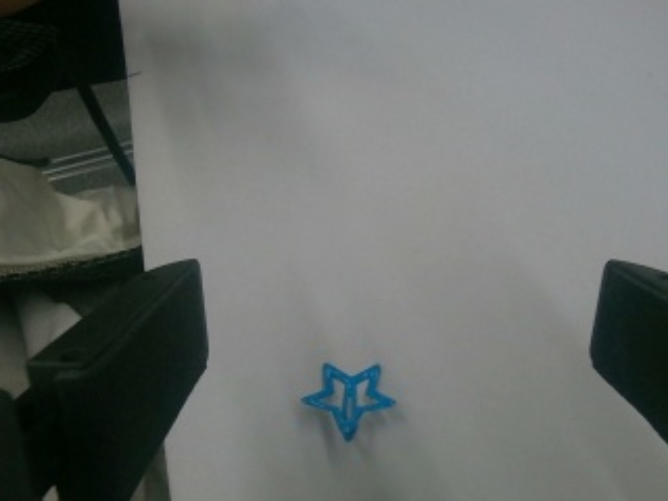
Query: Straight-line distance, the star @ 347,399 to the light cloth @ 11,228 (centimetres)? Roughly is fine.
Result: 19
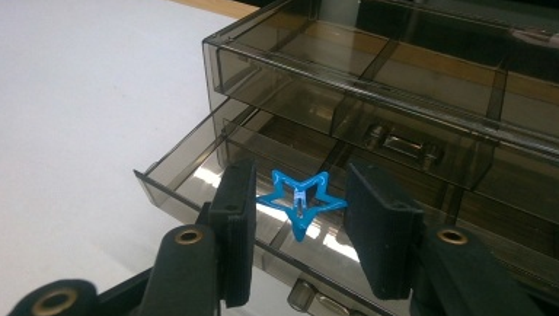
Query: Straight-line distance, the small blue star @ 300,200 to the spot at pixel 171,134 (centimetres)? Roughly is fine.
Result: 21
